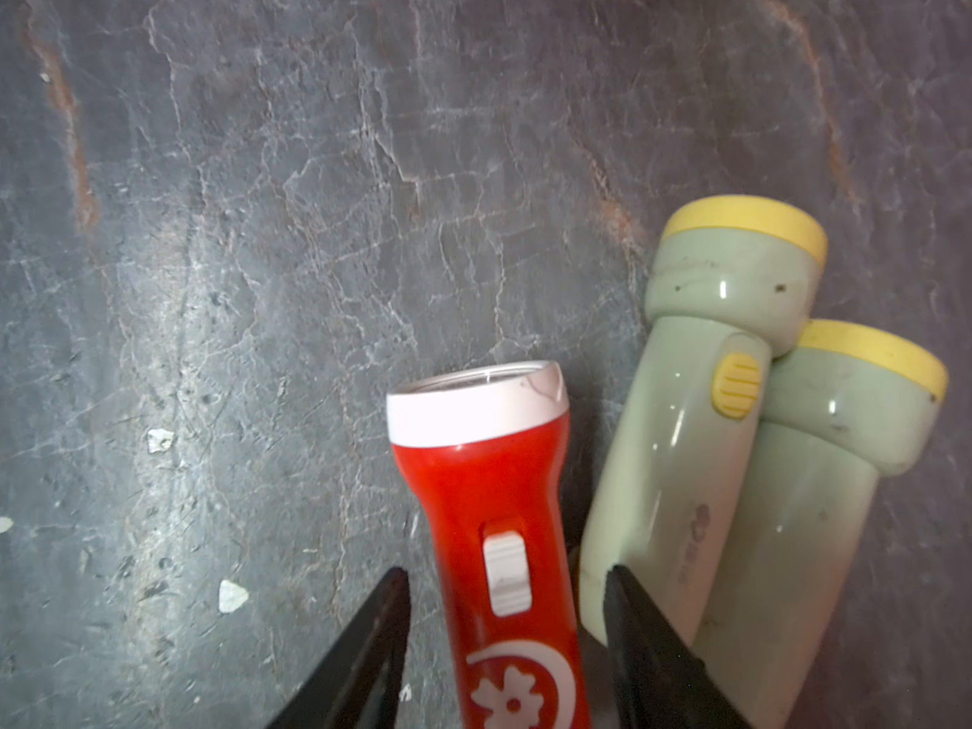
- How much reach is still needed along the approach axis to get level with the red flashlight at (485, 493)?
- Approx. 0.8 cm.
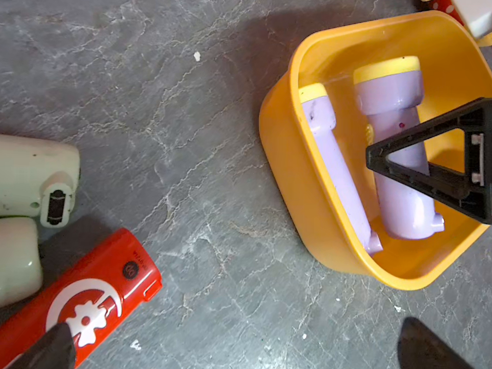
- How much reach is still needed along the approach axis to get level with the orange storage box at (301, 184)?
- Approx. 12.3 cm.
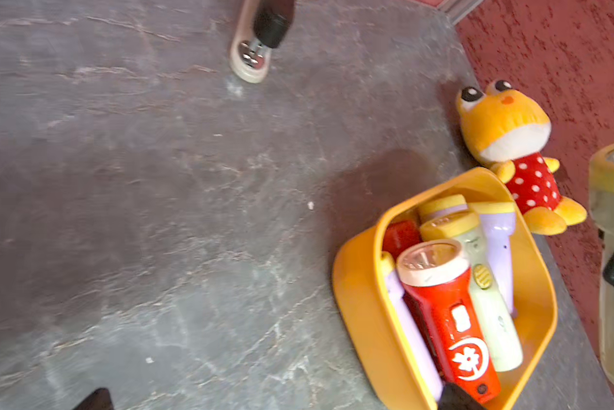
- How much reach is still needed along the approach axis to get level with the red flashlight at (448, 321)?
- Approx. 11.5 cm.
